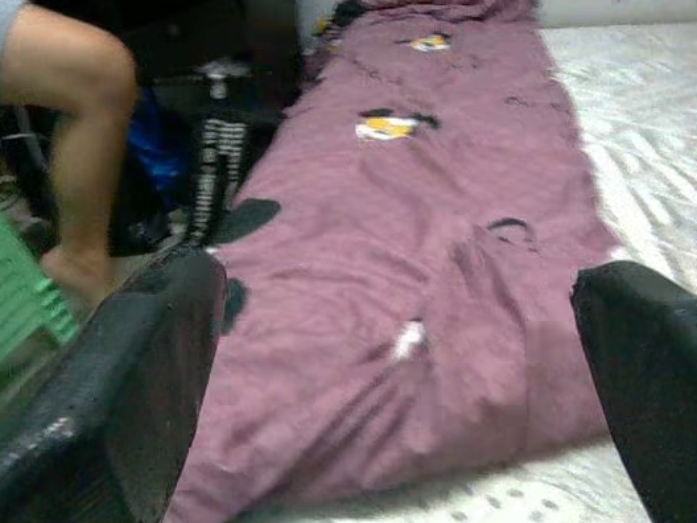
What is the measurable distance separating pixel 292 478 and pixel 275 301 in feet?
0.60

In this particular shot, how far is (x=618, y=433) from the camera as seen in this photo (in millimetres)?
88

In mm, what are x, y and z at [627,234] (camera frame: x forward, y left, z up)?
(544, -287, 28)

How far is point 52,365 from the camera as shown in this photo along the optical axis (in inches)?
2.46

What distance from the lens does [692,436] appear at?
67mm

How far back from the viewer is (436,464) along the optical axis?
0.31m

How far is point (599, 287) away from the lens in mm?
92

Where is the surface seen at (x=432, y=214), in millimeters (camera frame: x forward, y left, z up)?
(546, -86, 48)

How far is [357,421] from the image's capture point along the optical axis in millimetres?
308

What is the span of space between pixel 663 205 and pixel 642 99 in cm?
36.3

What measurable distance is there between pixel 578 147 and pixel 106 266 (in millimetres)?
865

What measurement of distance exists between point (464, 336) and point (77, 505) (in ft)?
1.02

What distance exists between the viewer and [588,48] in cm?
114.1

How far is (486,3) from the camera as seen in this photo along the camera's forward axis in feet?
4.07

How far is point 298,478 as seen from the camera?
299 mm

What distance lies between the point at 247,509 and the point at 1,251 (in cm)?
85.4

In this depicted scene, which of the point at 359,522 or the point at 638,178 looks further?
the point at 638,178

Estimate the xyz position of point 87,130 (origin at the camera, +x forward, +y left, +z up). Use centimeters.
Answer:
(88.2, 42.7, 21.6)

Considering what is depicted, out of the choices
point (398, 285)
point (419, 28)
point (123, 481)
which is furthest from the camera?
point (419, 28)

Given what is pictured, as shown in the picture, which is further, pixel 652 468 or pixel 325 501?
pixel 325 501

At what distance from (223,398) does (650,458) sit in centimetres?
31.7

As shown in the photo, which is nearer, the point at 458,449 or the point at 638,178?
the point at 458,449

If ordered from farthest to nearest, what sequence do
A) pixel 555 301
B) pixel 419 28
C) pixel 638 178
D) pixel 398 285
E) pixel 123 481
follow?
1. pixel 419 28
2. pixel 638 178
3. pixel 398 285
4. pixel 555 301
5. pixel 123 481
